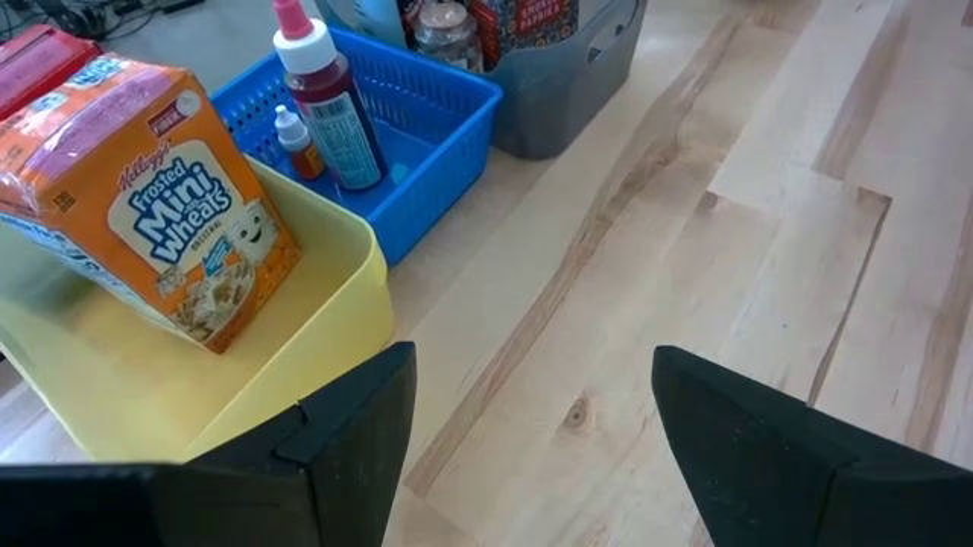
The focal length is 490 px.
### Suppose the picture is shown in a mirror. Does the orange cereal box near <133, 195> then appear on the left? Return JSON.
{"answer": "no"}

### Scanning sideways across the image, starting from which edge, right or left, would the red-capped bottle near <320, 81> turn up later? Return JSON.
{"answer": "right"}

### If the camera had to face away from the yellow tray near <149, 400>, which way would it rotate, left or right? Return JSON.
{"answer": "right"}

